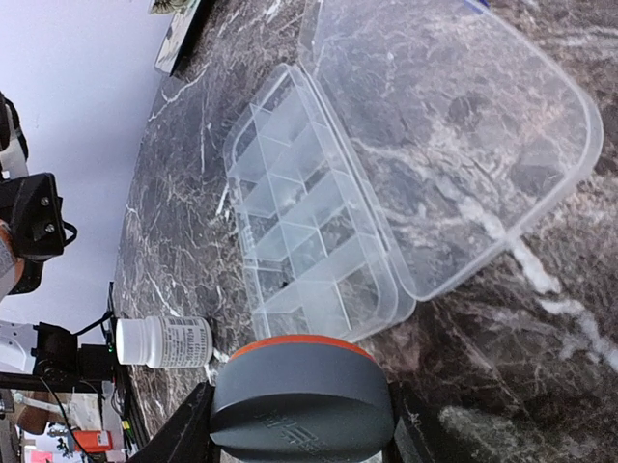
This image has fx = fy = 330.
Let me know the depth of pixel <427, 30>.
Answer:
Pixel <427, 30> lies at roughly 0.104 m from the camera.
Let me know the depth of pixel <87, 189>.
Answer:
Pixel <87, 189> lies at roughly 0.540 m from the camera.
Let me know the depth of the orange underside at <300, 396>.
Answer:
The orange underside at <300, 396> lies at roughly 0.066 m from the camera.
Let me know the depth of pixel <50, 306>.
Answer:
Pixel <50, 306> lies at roughly 0.556 m from the camera.
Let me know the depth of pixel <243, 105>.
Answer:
Pixel <243, 105> lies at roughly 0.215 m from the camera.
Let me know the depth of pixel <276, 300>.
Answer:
Pixel <276, 300> lies at roughly 0.152 m from the camera.
